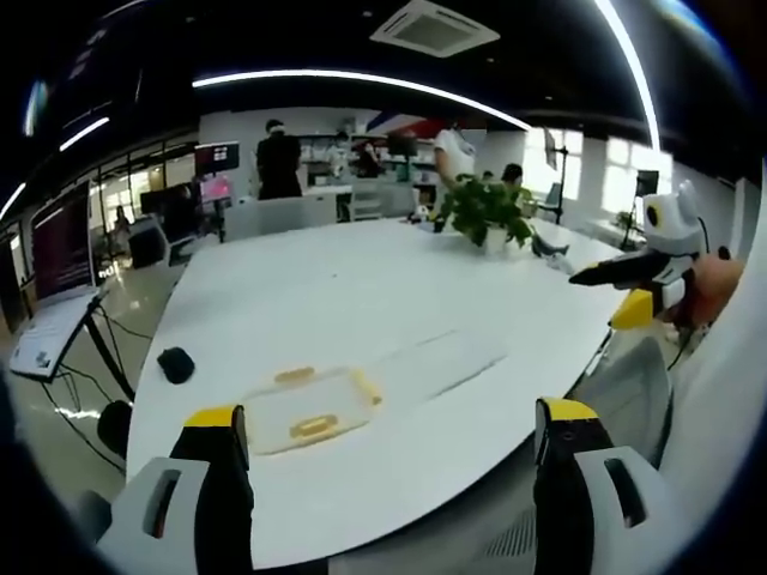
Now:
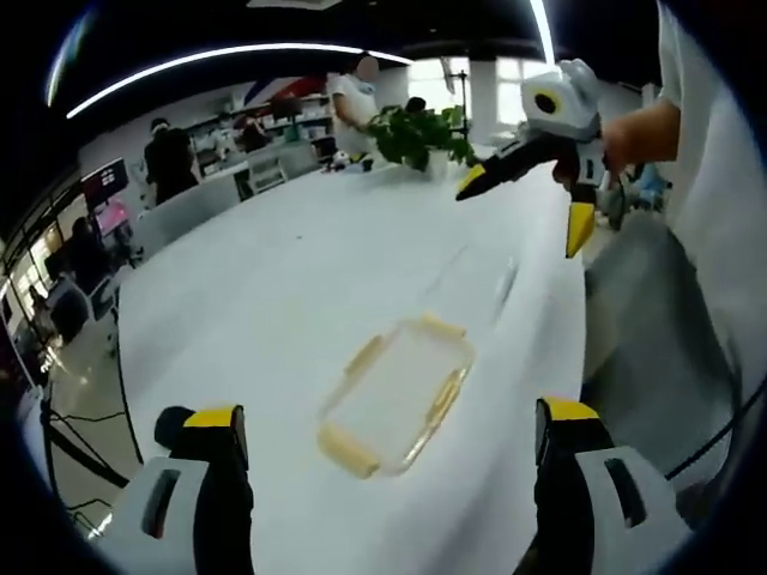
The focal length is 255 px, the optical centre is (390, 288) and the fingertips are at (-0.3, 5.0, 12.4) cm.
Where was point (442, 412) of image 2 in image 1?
[311, 438]
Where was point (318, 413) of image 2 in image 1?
[244, 396]
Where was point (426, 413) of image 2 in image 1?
[291, 428]
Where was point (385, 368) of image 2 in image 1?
[305, 392]
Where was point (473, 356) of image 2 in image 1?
[369, 421]
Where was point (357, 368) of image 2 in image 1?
[287, 382]
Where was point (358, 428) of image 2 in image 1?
[259, 416]
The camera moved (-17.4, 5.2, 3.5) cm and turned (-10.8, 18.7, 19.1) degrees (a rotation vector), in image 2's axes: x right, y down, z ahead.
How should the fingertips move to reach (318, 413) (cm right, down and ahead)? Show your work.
Same point in image 1: (244, 396)
Lens distortion: too large to triangulate
Estimated depth ≈ 23.7 cm
Right of the camera ≈ -7.6 cm
Down from the camera ≈ 13.2 cm
Offset = (right, down, depth) − fingertips = (-7.6, 13.2, 23.7) − (-0.3, 5.0, 12.4) = (-7.3, 8.2, 11.3) cm
If I closed now, would that point be between the fingertips? no
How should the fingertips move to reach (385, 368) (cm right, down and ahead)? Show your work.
Same point in image 1: (305, 392)
Lens distortion: small
With the camera's turn undone = (305, 392) rotated by (10.8, -18.7, -19.1) degrees = (247, 389)
Disparity in x = 247 − 385 = -138 px
Pixels from centre = 247 − 390 = -143 px
Depth = (focal length × move right − pixels from centre × move ahead) ÷ disparity = (255 × (-17.4) − (-143) × 3.5) ÷ (-138) = (-4437 − (-500.5)) ÷ (-138) = -3936.5 ÷ (-138) = 28.5 cm
Right of the camera ≈ -0.6 cm
Down from the camera ≈ 9.3 cm
Offset = (right, down, depth) − fingertips = (-0.6, 9.3, 28.5) − (-0.3, 5.0, 12.4) = (-0.3, 4.3, 16.1) cm
If I closed now, would that point be between the fingertips? no
